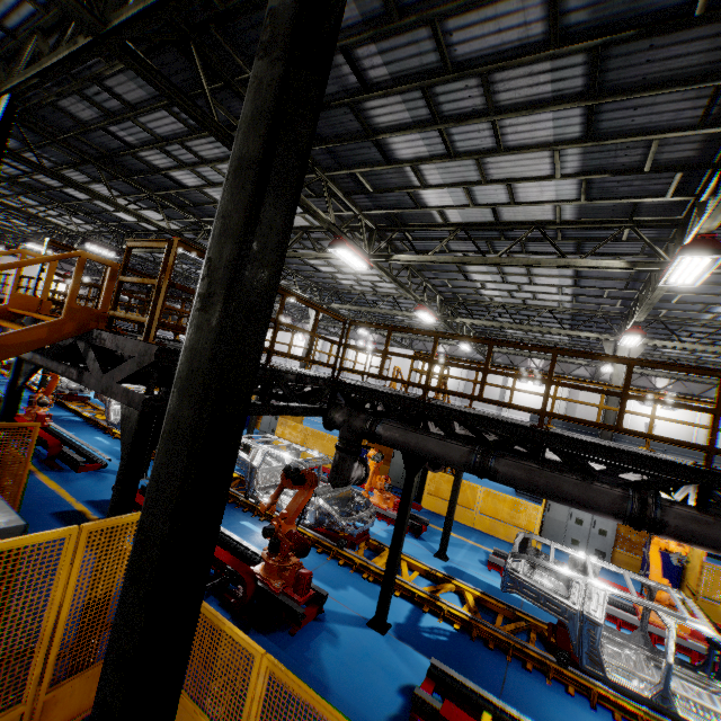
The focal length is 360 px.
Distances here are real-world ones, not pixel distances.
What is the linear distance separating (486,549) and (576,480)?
7.61m

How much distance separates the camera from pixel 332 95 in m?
6.47

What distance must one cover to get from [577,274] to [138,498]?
13.7 meters

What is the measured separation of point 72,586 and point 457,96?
8332mm

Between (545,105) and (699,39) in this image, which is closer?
(699,39)

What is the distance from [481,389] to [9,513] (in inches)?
250

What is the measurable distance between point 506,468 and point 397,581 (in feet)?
13.9

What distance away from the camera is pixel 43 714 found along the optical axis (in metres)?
3.70

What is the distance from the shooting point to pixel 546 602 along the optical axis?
248 inches

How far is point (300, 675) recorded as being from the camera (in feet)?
17.0

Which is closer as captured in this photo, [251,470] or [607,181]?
[607,181]

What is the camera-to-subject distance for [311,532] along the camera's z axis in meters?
9.13

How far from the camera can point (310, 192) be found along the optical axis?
33.2 feet

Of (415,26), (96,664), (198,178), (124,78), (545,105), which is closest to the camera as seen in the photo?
(96,664)

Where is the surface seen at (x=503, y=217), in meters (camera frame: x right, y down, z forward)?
(3.68, -3.68, 9.30)

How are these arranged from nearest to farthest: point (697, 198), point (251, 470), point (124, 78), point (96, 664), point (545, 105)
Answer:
point (96, 664), point (545, 105), point (697, 198), point (124, 78), point (251, 470)

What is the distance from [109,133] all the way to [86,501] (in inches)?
369

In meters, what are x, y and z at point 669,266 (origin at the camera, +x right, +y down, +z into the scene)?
(5.84, -1.78, 6.80)

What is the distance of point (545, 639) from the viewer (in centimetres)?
718

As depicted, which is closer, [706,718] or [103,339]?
[103,339]

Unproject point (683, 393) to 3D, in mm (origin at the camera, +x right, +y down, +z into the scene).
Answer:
(22047, 2270, 24625)

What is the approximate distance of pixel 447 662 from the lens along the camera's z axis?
6082mm

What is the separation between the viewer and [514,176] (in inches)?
298
